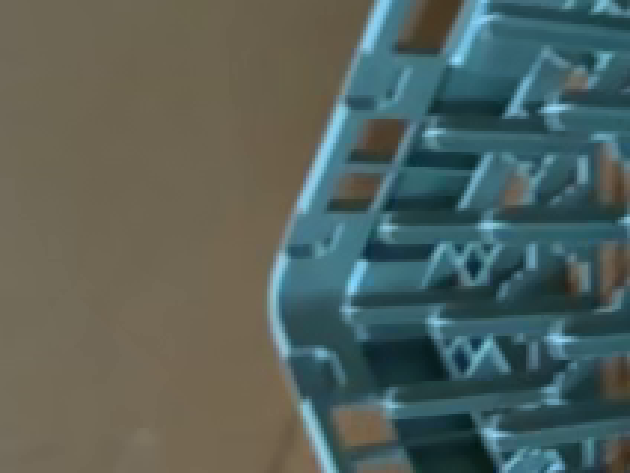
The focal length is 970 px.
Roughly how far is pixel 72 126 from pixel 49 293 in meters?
0.12

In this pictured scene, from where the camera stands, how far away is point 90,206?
51.1cm

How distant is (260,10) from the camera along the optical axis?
0.46m

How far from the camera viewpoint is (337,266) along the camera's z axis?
0.51m

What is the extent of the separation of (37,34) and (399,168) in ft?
0.58

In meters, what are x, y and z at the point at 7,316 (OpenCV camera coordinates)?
(-0.168, 0.044, 0.548)

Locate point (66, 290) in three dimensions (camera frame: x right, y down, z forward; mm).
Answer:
(-136, 29, 549)

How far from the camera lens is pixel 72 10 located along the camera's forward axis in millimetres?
427

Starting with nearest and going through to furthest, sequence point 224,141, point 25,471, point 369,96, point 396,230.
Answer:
point 369,96
point 396,230
point 224,141
point 25,471

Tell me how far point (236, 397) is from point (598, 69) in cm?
37.6

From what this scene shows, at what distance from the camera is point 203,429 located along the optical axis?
0.69m

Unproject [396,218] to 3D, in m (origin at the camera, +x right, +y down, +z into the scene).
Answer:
(0.042, -0.009, 0.480)

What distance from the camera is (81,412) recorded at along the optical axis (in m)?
0.63

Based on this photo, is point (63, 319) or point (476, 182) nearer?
point (476, 182)

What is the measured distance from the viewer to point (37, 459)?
2.132ft

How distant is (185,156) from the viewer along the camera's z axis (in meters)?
0.51

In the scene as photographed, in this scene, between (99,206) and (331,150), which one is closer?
(331,150)

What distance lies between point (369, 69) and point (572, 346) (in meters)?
0.17

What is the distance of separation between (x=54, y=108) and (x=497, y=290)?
22.9 centimetres

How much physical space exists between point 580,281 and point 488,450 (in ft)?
0.36

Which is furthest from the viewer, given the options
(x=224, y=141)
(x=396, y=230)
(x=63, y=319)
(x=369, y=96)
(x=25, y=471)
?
(x=25, y=471)

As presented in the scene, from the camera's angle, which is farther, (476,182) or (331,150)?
(476,182)

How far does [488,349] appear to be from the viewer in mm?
476
